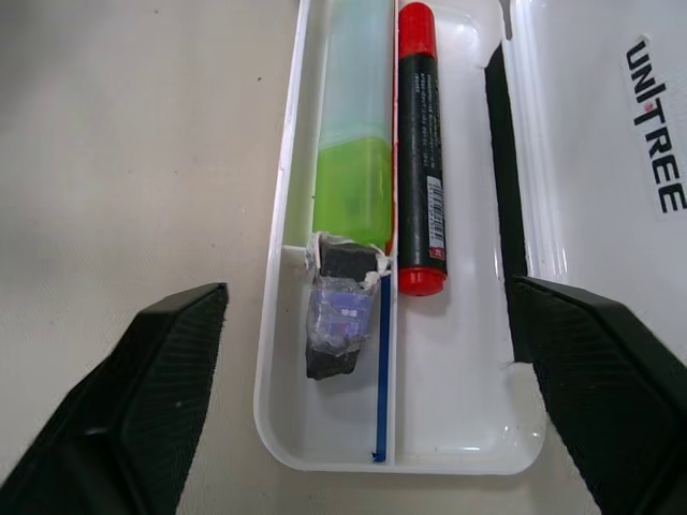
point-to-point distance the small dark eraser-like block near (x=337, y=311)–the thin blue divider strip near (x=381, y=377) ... 3.0 centimetres
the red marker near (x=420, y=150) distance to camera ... 14.6 centimetres
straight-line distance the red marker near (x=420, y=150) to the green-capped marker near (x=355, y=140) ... 2.3 centimetres
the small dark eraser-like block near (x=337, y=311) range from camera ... 12.1 centimetres
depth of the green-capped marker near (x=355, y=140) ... 14.1 centimetres
